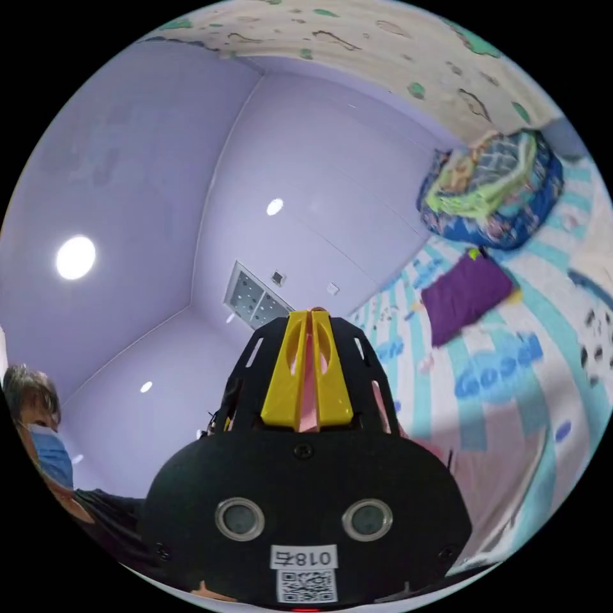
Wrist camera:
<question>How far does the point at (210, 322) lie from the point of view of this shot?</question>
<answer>about 2.84 m</answer>
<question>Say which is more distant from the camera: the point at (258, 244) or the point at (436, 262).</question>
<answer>the point at (258, 244)</answer>
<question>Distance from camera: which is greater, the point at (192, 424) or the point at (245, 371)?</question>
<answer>the point at (192, 424)</answer>
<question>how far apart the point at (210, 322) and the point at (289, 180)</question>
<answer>about 2.57 m</answer>
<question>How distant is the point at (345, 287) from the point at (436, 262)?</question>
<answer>about 0.79 m</answer>
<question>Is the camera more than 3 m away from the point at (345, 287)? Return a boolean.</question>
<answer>false</answer>
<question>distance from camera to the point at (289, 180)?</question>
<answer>about 1.18 m</answer>
